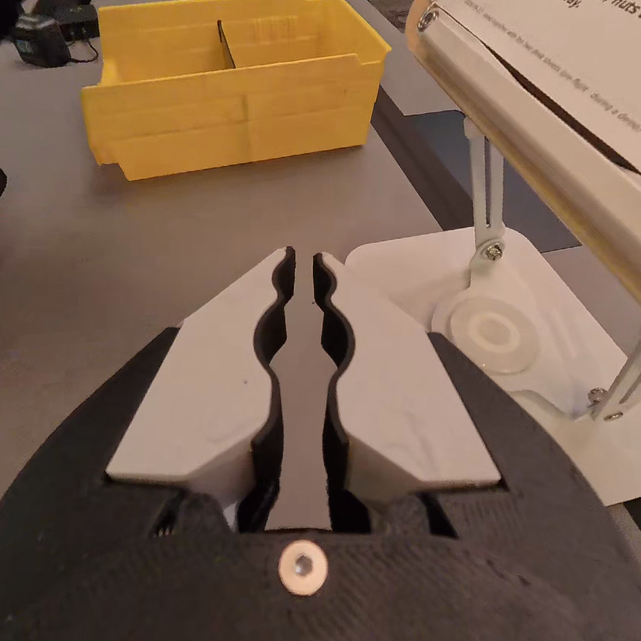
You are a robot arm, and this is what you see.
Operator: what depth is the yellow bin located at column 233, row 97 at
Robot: Somewhere near 0.355 meters.
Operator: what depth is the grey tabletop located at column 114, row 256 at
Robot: Somewhere near 0.341 meters.
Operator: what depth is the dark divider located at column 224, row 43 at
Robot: Somewhere near 0.440 meters.
